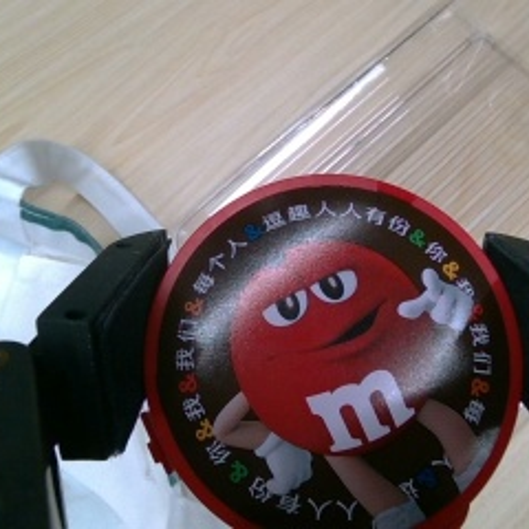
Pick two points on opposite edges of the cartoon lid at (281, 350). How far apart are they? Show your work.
Actual size ≈ 5.7 cm
Endpoints: (148, 350), (519, 350)
Apparent size = 519 − 148 = 371 px
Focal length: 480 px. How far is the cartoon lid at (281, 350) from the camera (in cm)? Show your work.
Distance from the camera = focal length × actual size ÷ apparent size = 480 × 5.7 ÷ 371 = 7.4 cm
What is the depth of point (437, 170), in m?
0.305
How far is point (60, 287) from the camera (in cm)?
24.3
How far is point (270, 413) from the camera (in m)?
0.070
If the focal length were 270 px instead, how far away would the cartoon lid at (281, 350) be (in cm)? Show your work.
Distance from the camera = focal length × actual size ÷ apparent size = 270 × 5.7 ÷ 371 = 4.1 cm
